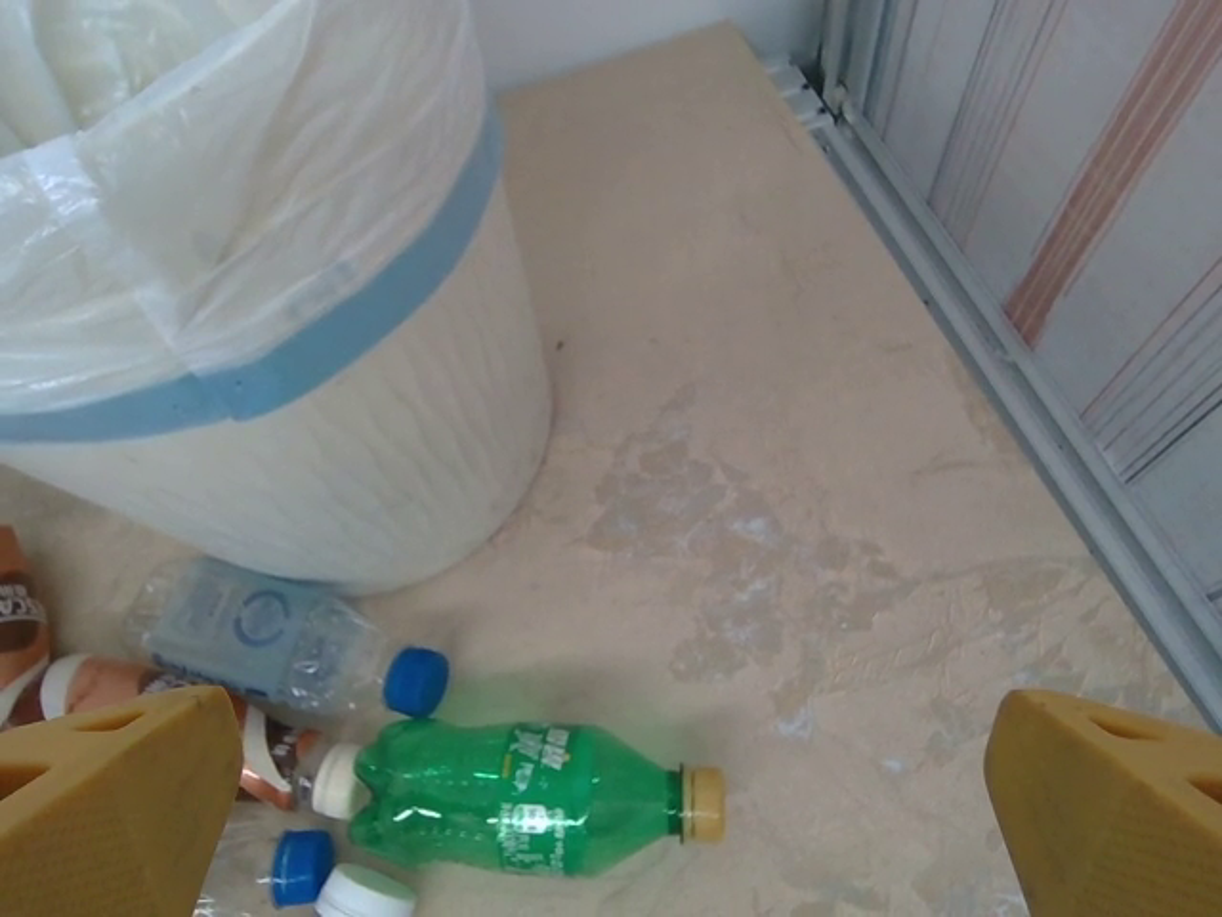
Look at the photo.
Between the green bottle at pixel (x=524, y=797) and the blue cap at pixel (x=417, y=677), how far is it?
0.081 m

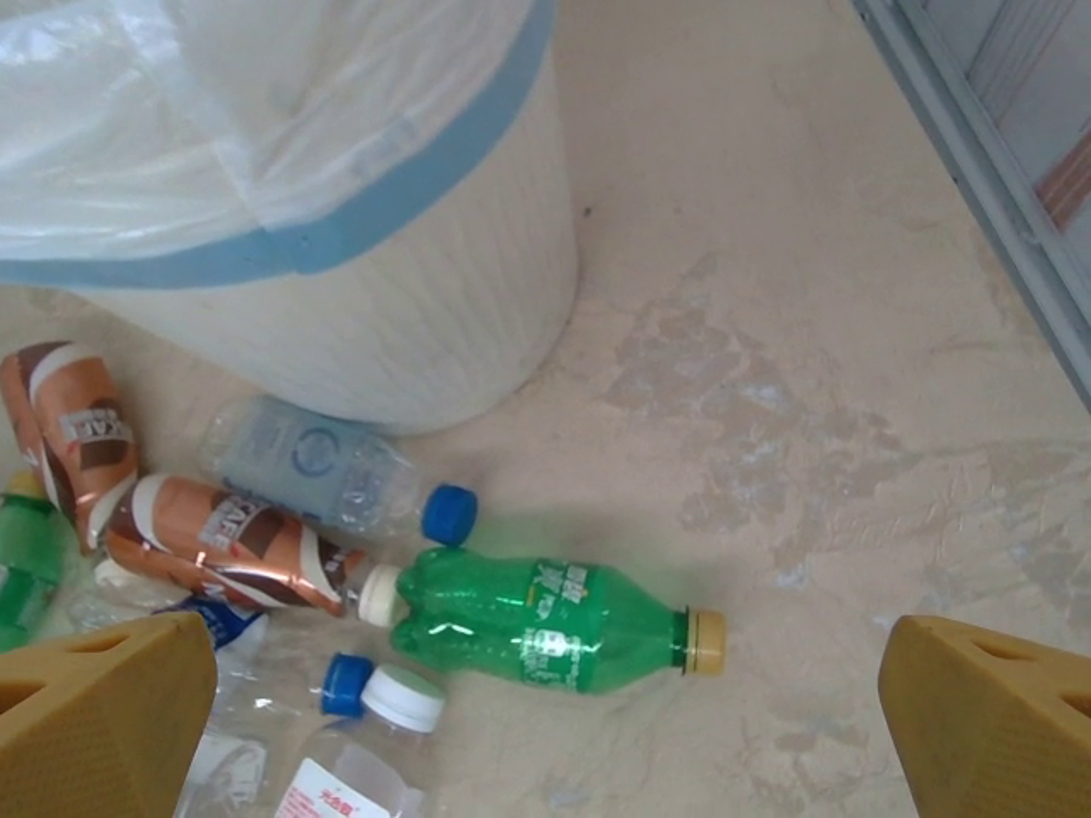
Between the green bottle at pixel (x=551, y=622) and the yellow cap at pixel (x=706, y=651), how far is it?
0.072 m

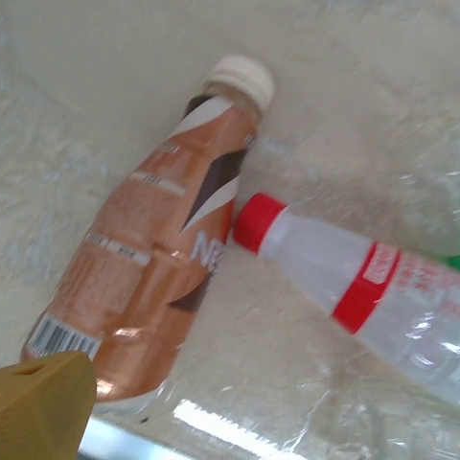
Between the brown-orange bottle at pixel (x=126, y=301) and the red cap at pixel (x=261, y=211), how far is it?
0.073 m

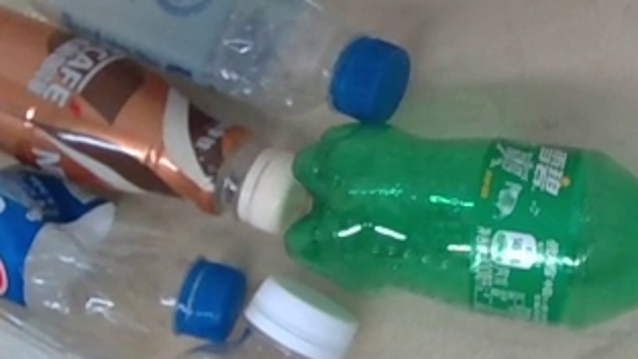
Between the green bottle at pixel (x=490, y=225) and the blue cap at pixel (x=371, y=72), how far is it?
0.078 m

